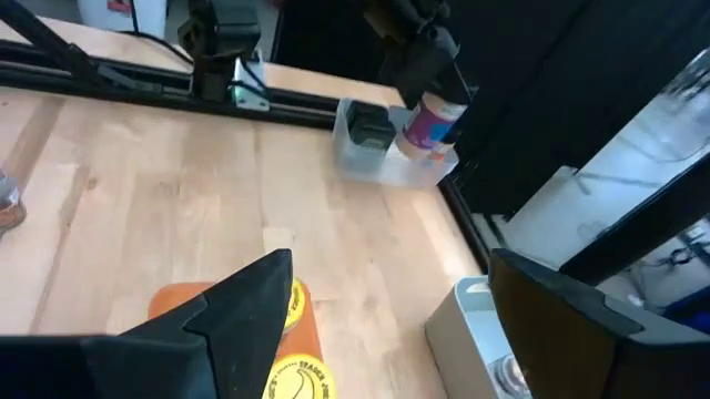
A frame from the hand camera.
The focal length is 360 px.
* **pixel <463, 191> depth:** 181 centimeters
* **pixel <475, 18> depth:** 115 centimeters
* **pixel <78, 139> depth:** 42 centimeters
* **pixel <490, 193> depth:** 187 centimeters
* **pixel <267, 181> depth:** 48 centimeters
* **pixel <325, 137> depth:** 59 centimeters
